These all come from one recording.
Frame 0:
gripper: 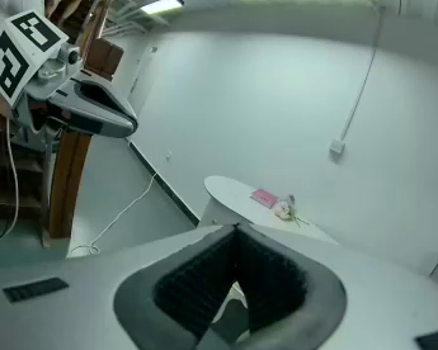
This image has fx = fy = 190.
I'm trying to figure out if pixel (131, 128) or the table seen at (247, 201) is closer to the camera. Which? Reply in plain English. The closer one is pixel (131, 128).
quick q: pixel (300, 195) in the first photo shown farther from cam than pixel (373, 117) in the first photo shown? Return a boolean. True
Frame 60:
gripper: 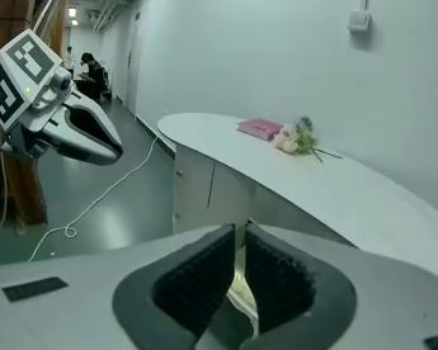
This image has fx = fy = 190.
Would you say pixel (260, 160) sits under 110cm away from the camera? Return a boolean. True
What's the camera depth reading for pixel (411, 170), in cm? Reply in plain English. Estimated at 56.4cm.
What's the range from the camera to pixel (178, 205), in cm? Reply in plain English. The depth is 87.0cm.
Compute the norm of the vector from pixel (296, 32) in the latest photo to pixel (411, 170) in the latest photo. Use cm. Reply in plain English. Best guess: 86.3cm.
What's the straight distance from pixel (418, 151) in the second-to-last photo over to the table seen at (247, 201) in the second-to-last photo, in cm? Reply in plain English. The distance is about 120.7cm.
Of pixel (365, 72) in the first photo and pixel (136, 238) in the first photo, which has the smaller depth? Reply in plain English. That would be pixel (365, 72) in the first photo.
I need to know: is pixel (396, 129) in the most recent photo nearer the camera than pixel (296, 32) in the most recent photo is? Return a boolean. True
